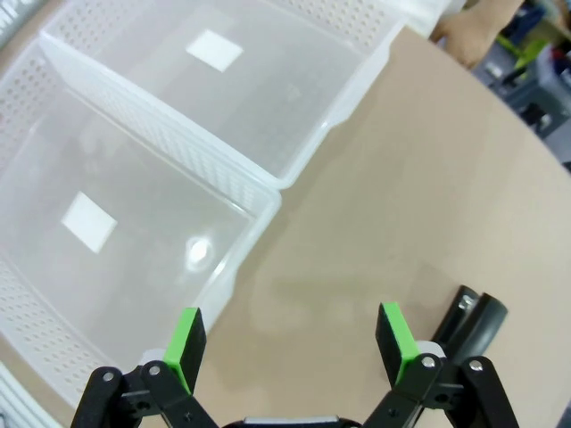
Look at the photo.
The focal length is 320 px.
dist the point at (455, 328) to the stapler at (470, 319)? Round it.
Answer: 3 cm
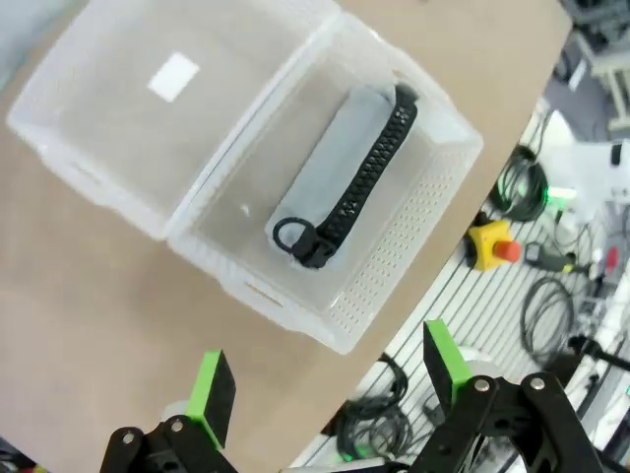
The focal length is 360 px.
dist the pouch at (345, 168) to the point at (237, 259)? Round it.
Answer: 16 cm
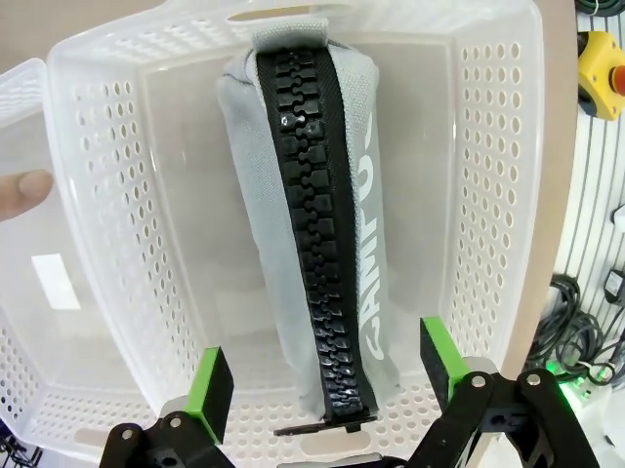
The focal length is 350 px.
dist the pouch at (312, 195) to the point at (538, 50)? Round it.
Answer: 12 cm
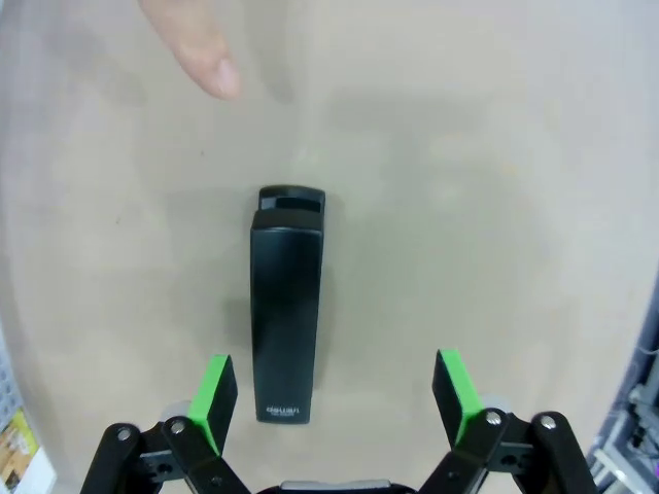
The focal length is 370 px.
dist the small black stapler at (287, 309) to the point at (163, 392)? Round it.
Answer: 13 cm
